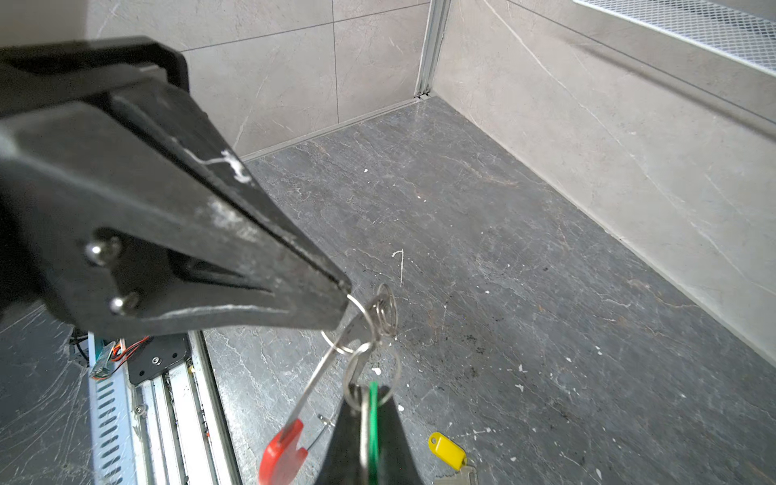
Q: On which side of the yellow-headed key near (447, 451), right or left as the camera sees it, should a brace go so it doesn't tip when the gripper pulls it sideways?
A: Left
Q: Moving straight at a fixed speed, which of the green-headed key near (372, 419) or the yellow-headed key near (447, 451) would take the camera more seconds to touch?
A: The yellow-headed key
